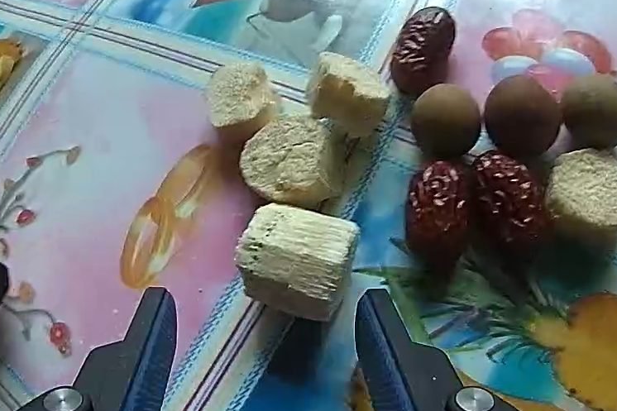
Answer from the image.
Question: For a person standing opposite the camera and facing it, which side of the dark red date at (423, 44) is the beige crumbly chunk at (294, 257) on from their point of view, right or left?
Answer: right

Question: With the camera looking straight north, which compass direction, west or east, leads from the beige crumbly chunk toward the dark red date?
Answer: east

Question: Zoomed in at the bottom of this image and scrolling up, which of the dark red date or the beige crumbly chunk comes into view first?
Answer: the beige crumbly chunk

